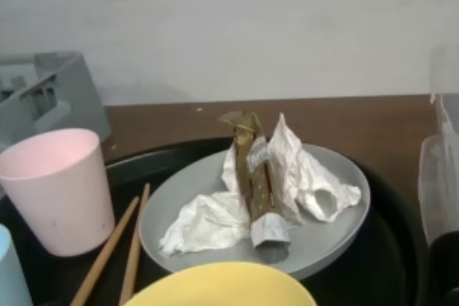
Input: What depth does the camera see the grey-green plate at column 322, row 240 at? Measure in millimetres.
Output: The distance between the lens and the grey-green plate at column 322, row 240 is 374 millimetres.
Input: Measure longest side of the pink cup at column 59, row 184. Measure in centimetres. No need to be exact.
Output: Taking its longest dimension, the pink cup at column 59, row 184 measures about 10 centimetres.
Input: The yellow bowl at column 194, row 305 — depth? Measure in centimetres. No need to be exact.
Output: The distance from the camera to the yellow bowl at column 194, row 305 is 30 centimetres.
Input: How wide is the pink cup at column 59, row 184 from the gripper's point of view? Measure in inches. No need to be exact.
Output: The breadth of the pink cup at column 59, row 184 is about 3 inches.
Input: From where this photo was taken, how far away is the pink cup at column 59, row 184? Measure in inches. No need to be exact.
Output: The distance between the lens and the pink cup at column 59, row 184 is 14 inches.
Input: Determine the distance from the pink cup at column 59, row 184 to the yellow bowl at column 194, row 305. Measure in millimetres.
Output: A string stretched from the pink cup at column 59, row 184 to the yellow bowl at column 194, row 305 would measure 140 millimetres.
